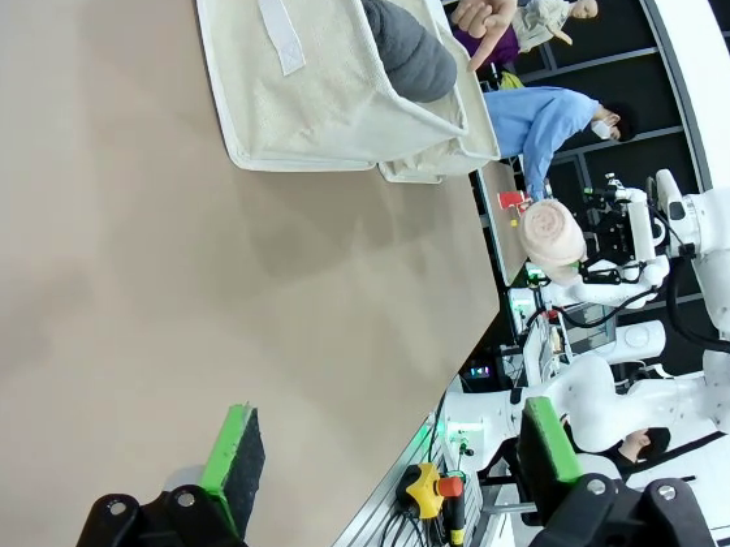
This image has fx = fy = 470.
Depth to the surface at x=459, y=198, please. [cm] Just the number.
=> 101.4
How far back from the lens is the surface at x=683, y=296 in cm? Just the number.
=> 361.0
What's the spatial distance between the surface at x=381, y=107 and the surface at x=459, y=198 in cm? Just the number.
=> 72.1
From the camera, how far is the surface at x=381, y=107 in cm? Just the number.
=> 32.1
Distance between the surface at x=104, y=371 and the surface at x=459, y=154 please
[cm] Just the number.
=> 51.4
What is the range offset of the surface at x=134, y=55 behind the surface at x=104, y=371 in cm? Just the number.
=> 5.2
